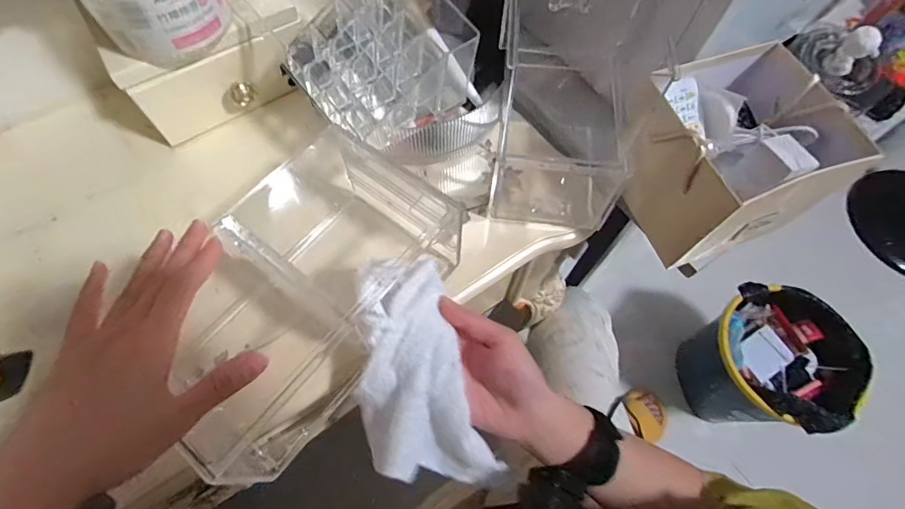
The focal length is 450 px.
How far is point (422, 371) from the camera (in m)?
0.333
